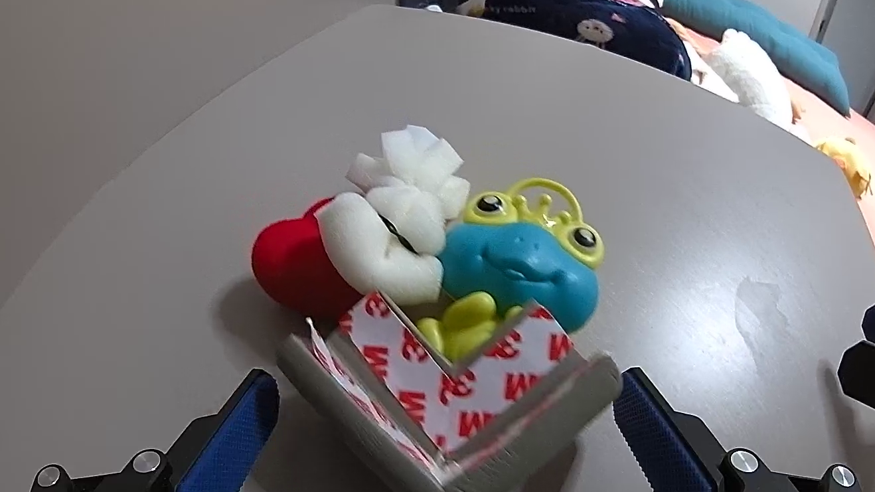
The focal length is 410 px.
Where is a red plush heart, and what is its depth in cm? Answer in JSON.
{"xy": [293, 267], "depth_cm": 12.0}
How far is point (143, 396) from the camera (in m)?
0.114
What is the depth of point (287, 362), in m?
0.089
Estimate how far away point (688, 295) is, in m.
0.151
